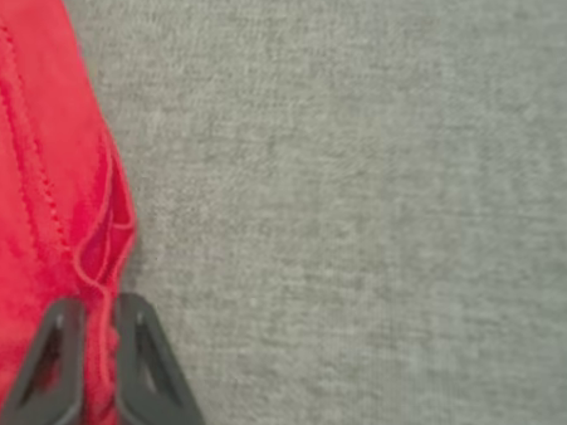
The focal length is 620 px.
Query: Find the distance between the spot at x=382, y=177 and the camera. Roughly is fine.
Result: Roughly 5 inches from the viewpoint.
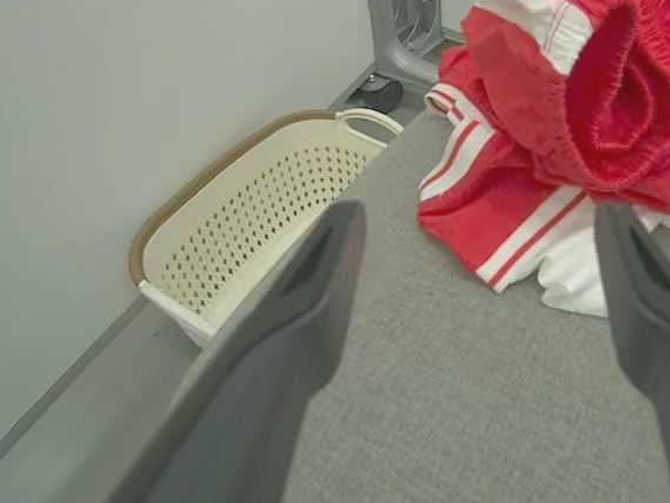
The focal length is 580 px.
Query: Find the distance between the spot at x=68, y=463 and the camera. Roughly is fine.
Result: Roughly 25 inches from the viewpoint.
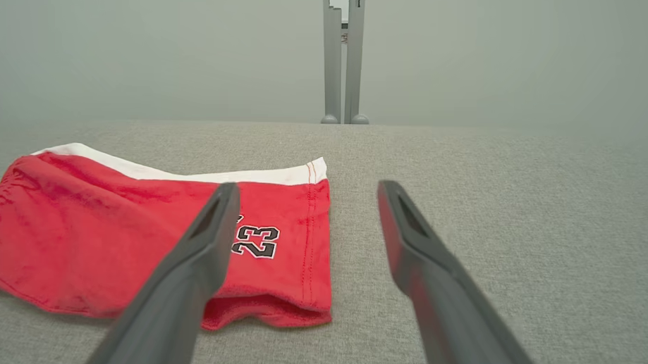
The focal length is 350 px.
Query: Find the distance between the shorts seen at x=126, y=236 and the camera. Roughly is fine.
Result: Roughly 9 inches from the viewpoint.
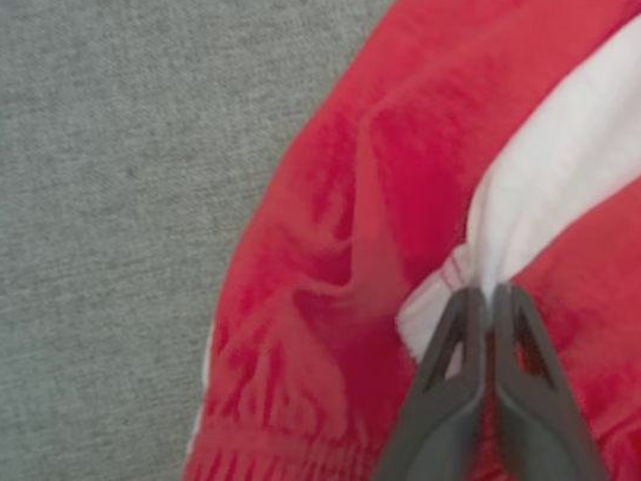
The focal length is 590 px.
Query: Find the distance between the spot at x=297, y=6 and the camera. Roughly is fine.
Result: Roughly 5 inches from the viewpoint.
